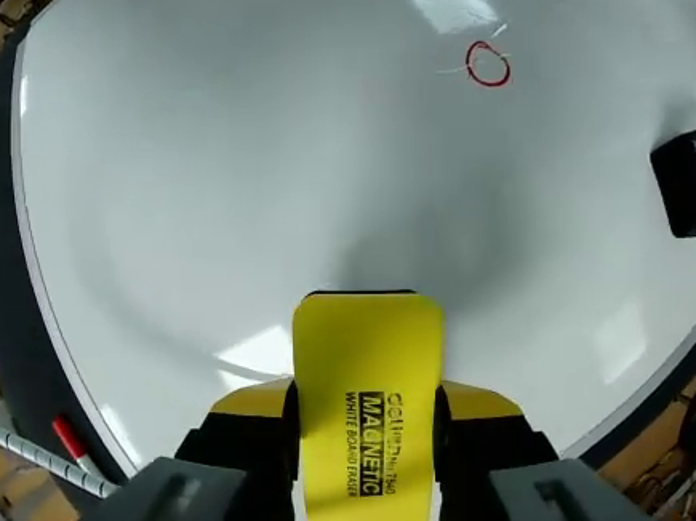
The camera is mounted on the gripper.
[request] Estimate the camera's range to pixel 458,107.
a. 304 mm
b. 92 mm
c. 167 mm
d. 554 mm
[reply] c
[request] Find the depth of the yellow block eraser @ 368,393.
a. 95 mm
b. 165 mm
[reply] a
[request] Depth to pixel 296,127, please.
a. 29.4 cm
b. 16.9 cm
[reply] b
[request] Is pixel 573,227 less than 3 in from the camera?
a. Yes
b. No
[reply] b
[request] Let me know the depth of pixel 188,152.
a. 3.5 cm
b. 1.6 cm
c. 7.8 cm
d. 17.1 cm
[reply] d
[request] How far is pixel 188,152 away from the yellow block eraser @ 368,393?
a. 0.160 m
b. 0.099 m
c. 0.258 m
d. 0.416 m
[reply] a
